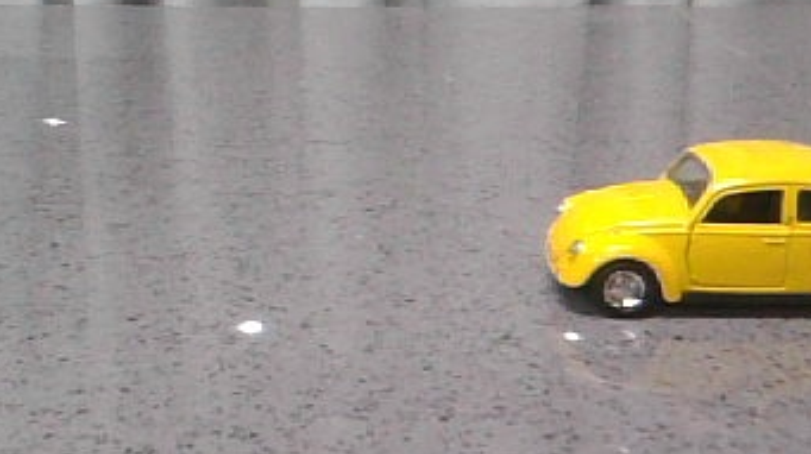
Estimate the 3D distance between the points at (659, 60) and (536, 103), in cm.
8.4
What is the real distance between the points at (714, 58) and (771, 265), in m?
0.491
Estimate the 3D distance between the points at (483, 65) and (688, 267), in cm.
48.9
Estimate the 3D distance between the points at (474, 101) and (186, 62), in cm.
19.6
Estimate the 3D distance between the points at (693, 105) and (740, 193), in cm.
49.3
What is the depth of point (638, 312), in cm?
31.8
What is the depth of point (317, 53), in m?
0.767
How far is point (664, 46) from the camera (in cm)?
75.5
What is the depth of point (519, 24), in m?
0.756
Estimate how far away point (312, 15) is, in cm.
76.0
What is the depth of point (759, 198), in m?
0.312
